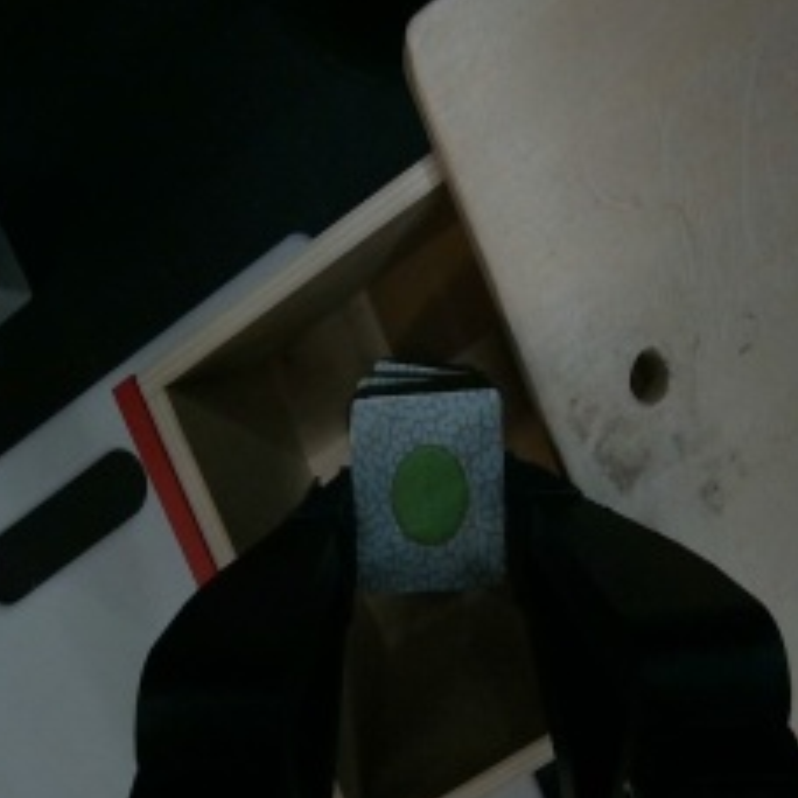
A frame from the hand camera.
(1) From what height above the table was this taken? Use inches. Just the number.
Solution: 9.0
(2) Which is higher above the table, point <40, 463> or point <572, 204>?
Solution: point <572, 204>
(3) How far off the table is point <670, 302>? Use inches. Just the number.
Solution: 4.4
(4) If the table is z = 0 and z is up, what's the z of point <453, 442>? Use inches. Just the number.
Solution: 4.1
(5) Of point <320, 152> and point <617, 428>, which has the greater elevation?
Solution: point <617, 428>
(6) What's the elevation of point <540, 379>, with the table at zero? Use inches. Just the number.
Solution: 4.3
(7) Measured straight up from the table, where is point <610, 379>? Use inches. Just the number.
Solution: 4.4
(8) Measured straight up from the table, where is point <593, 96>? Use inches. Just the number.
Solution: 4.4
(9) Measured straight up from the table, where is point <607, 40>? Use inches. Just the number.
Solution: 4.4
